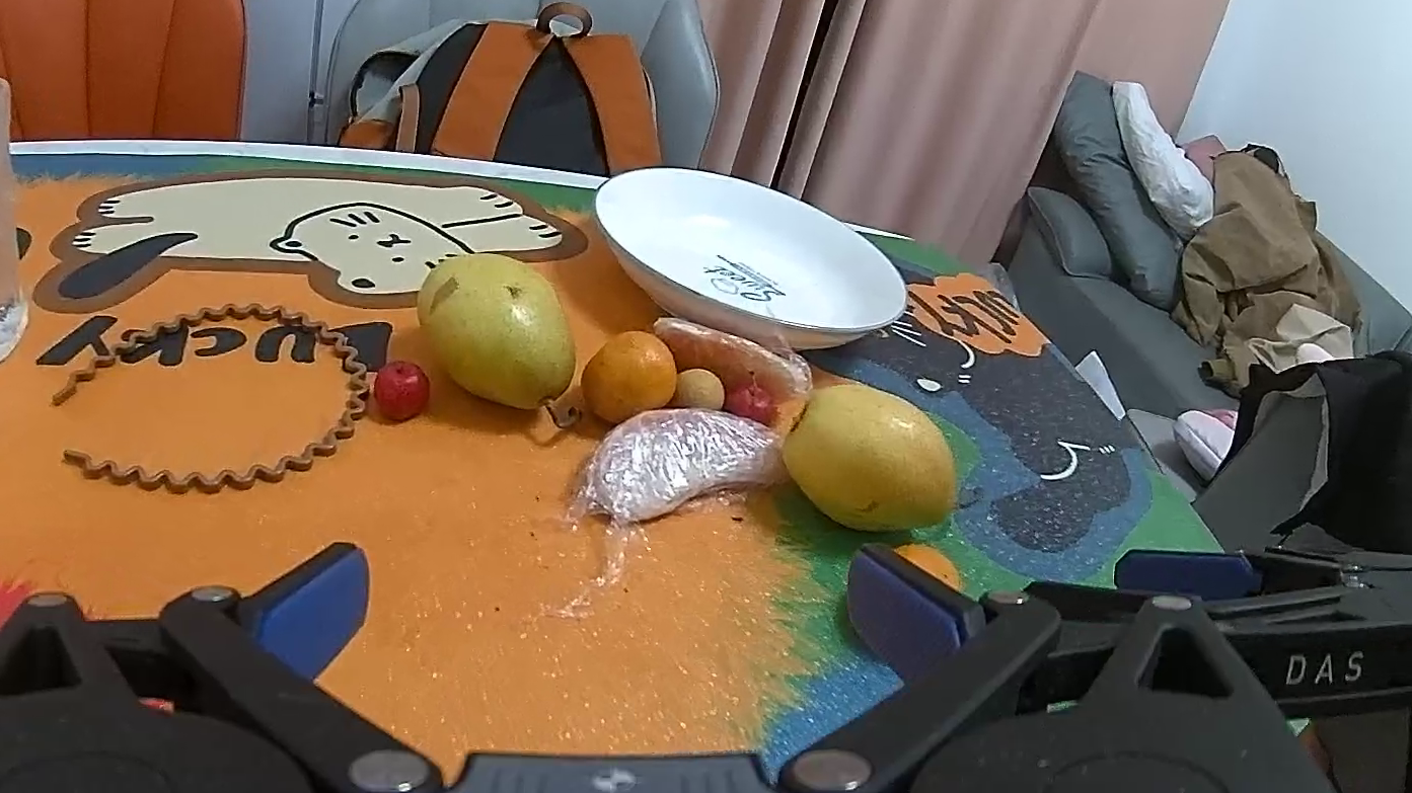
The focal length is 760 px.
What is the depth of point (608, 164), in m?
0.778
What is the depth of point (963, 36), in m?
1.582
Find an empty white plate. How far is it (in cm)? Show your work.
Position in the image: (751, 259)
Opposite edges: (594, 209), (901, 312)
Size in the image = √((901 − 594)² + (312 − 209)²) = 324 px
Real size ≈ 19.5 cm
Distance = focal length × real size / size in the image = 760 × 19.5 / 324 = 45.7 cm
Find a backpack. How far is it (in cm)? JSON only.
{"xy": [518, 87], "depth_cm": 77.5}
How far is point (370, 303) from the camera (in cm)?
37.7
